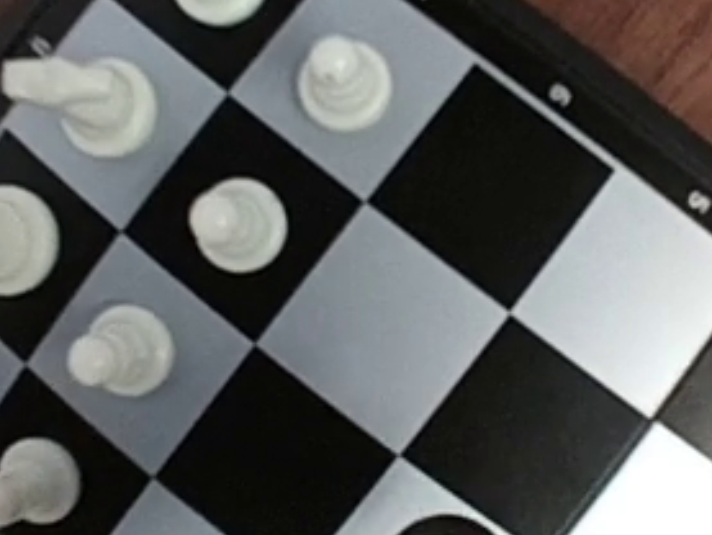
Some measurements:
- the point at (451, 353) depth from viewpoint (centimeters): 14.9
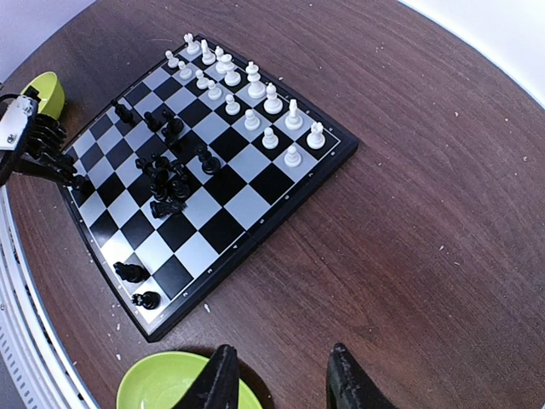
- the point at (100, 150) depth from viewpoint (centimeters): 30.4
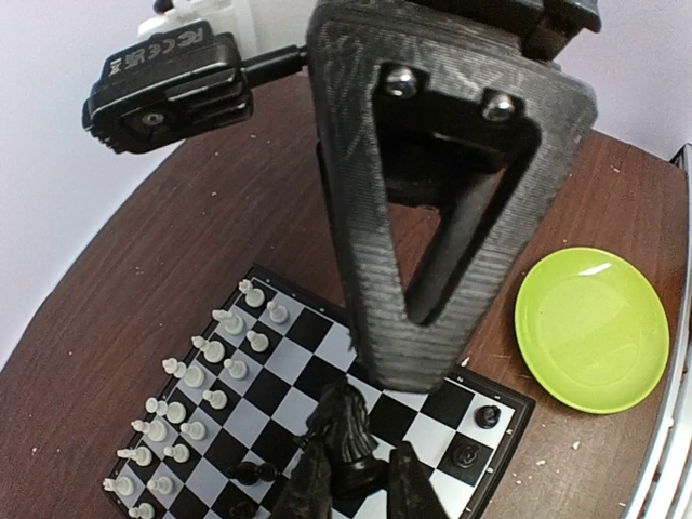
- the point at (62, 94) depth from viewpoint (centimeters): 34.6
